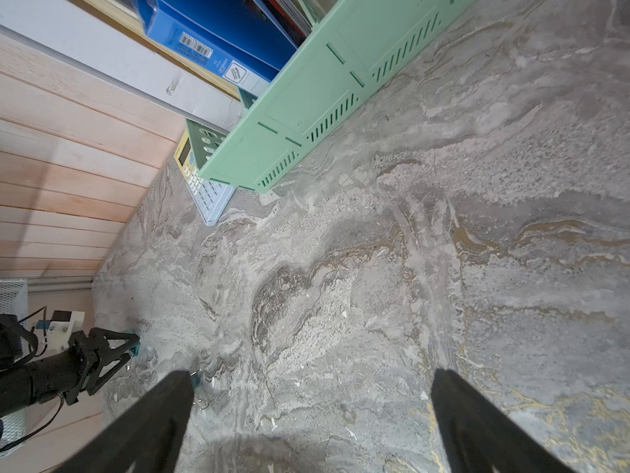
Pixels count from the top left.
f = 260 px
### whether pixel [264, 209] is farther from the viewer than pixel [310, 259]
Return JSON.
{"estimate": true}

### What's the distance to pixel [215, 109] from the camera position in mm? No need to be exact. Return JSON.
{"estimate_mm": 290}

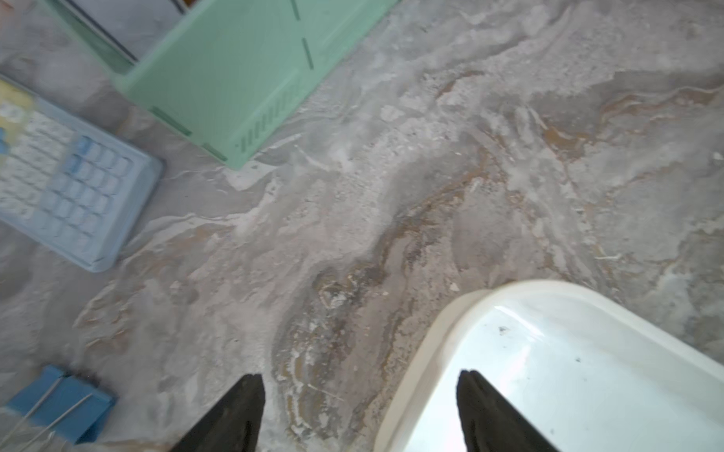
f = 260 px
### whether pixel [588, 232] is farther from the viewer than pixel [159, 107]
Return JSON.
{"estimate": true}

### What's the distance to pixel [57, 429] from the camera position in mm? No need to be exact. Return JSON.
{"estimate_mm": 159}

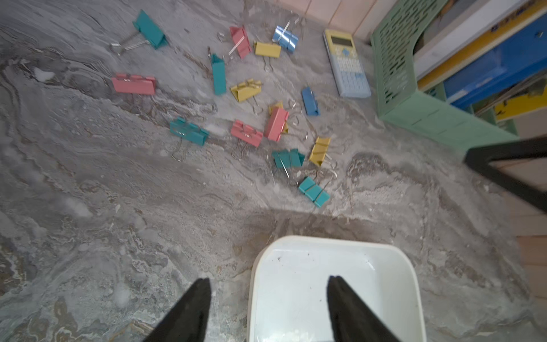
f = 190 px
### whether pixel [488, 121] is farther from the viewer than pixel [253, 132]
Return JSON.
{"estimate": true}

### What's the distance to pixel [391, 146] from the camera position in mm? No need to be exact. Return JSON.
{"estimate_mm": 428}

